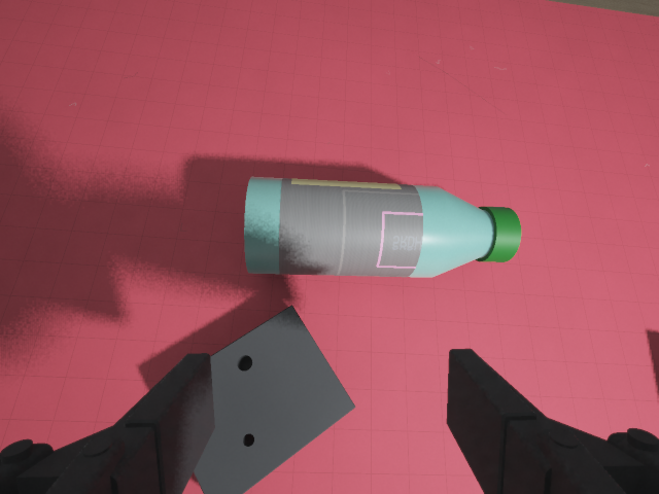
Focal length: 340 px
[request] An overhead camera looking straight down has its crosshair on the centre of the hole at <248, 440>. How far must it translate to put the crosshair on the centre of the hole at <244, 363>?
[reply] 3.2cm
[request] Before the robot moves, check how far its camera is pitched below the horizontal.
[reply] 70°
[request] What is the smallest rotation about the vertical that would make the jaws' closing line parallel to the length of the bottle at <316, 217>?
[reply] 1°
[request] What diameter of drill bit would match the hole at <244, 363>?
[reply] 0.7cm
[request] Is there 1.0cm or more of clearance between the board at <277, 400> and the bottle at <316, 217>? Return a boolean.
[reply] True
